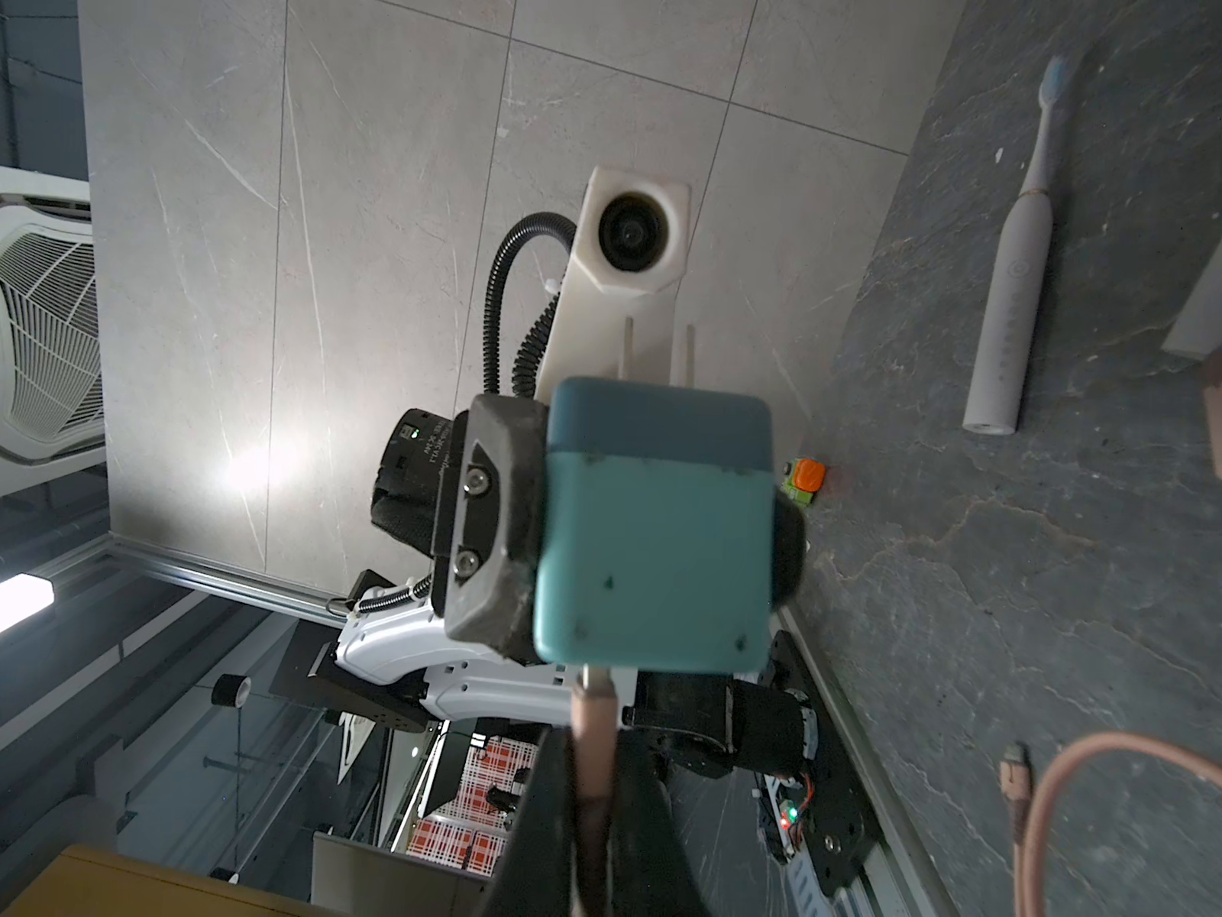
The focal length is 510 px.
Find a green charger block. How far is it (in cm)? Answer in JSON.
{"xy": [662, 482], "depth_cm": 8.2}
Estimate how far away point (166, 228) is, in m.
0.631
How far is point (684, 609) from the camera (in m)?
0.081
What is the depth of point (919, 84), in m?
0.549
